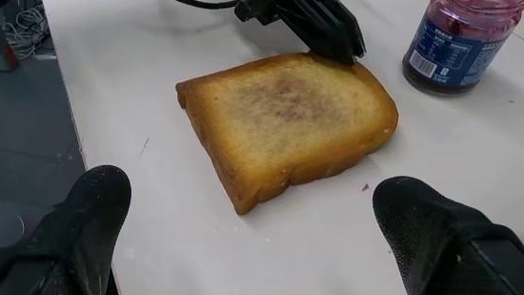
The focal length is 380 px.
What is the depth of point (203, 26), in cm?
34.9
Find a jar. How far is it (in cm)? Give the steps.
Position in the image: (473, 10)
Edge pixels: (429, 4), (498, 48)
Span in the image = √((498 - 429)² + (48 - 4)²) = 82 px
Actual span ≈ 5.4 cm
Depth = focal length × actual span / span in the image = 380 × 5.4 / 82 = 25.0 cm
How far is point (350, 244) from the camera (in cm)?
21.6
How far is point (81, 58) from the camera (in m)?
0.327
